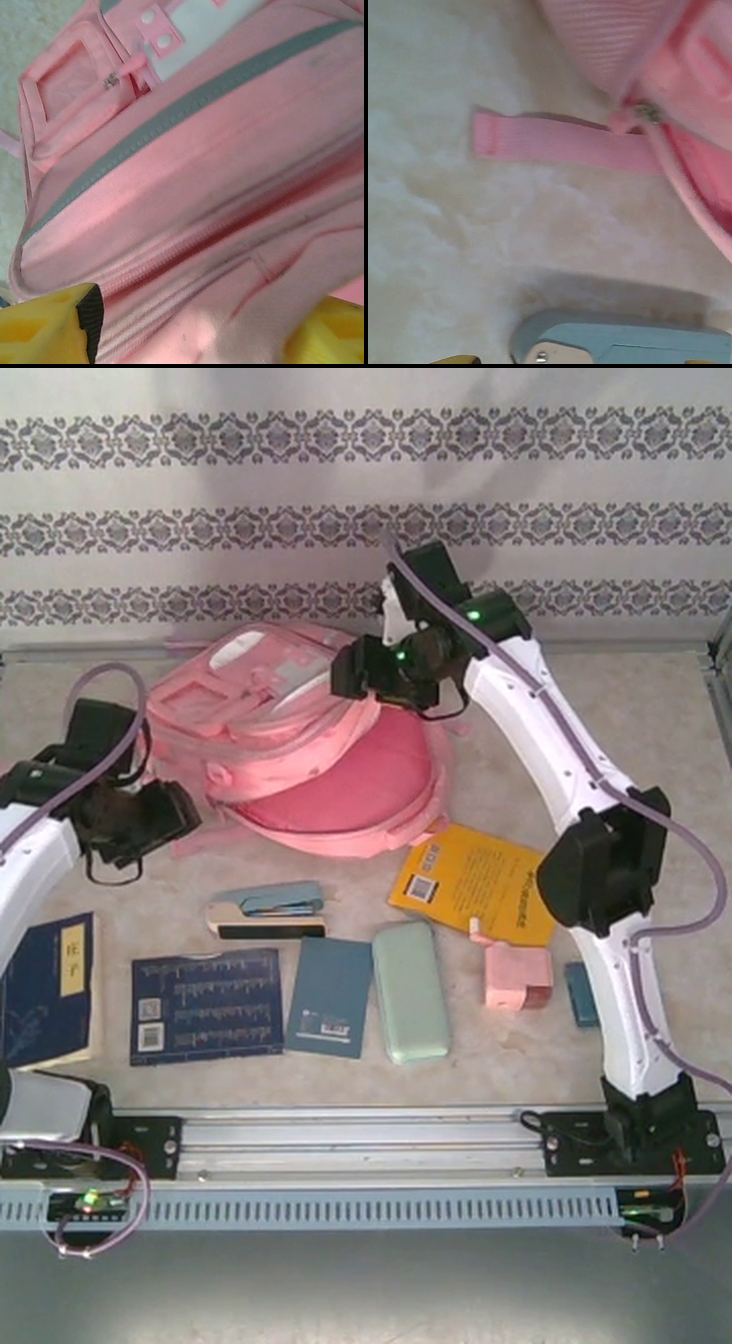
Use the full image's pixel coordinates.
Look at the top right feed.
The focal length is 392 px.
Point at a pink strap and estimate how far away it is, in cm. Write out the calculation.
Location: (557, 143)
Opposite edges: (565, 162), (569, 117)
Span in the image = sqrt((569 - 565)**2 + (162 - 117)**2) = 45 px
Physical span ~ 2.8 cm
Distance from the camera = focal length * physical span / span in the image = 392 * 2.8 / 45 = 24.4 cm
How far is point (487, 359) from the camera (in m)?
0.25
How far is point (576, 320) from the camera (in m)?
0.23
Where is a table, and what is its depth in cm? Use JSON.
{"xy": [368, 192], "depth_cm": 21.6}
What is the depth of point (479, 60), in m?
0.23
